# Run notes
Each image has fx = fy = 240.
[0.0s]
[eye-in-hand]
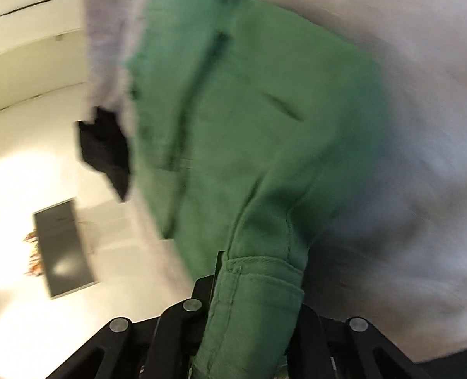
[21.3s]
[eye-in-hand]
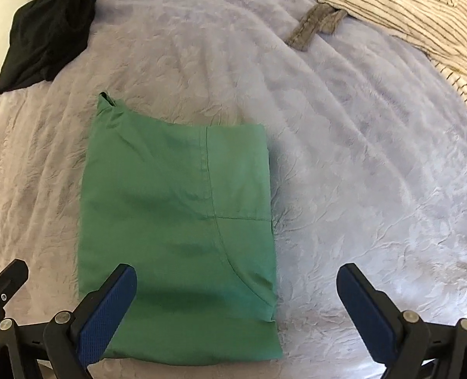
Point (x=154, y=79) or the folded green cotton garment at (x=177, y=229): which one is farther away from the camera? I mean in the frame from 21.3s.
Point (x=154, y=79), I'd say.

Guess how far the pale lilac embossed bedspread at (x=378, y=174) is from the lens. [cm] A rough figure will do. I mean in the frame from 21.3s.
Depth: 29cm.

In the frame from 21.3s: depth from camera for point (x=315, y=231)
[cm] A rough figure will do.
Roughly 27cm from the viewpoint.

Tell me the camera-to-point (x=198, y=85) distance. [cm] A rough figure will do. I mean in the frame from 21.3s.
Approximately 35cm.

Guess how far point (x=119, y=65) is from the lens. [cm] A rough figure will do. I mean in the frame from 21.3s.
Looks like 37cm.

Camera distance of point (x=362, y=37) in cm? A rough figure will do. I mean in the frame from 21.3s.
The camera is 36cm from point (x=362, y=37).

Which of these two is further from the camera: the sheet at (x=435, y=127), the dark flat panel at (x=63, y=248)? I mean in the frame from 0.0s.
The dark flat panel is more distant.

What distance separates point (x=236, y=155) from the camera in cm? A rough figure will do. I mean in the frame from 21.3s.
It's roughly 28cm from the lens.

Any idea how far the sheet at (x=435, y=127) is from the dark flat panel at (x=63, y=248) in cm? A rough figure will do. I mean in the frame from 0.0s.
About 186cm, straight-line.

